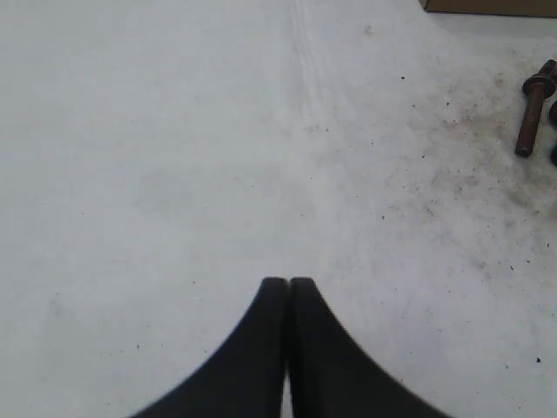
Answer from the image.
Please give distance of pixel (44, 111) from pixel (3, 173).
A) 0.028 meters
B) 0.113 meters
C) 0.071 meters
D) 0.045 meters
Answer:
D) 0.045 meters
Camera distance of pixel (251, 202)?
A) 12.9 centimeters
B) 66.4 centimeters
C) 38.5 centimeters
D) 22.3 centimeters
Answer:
D) 22.3 centimeters
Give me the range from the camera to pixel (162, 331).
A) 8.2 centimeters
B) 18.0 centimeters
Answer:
B) 18.0 centimeters
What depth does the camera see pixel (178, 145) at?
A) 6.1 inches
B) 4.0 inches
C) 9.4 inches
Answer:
C) 9.4 inches
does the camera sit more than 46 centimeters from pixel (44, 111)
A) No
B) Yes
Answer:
A) No
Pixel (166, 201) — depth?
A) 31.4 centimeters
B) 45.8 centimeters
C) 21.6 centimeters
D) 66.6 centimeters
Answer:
C) 21.6 centimeters
